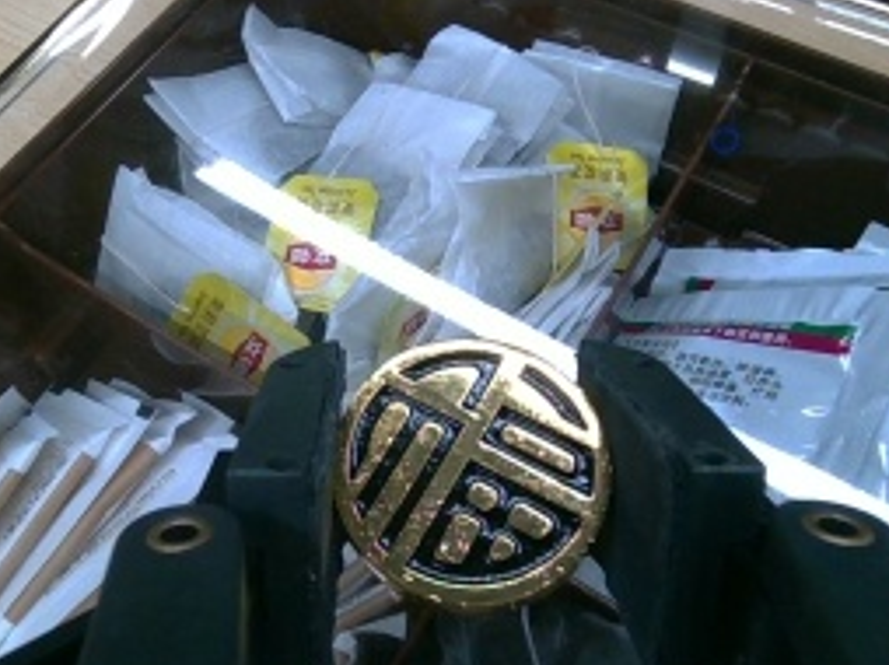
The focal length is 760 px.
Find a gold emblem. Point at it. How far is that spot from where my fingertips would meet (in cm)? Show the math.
Where the fingertips would meet: at (454, 390), depth ≈ 11.2 cm
Gold emblem: at (474, 474), depth ≈ 8.2 cm
Forward = object depth - fingertip depth = 8.2 - 11.2 = -3.0 cm
Right of the fingertips ≈ 0.0 cm
Down from the fingertips ≈ 0.7 cm
Distance = sqrt(forward^2 + right^2 + down^2) = sqrt((-3.0)^2 + 0.0^2 + 0.7^2) = 3.1 cm
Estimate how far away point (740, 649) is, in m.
0.072
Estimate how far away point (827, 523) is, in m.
0.068
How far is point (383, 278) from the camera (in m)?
0.157
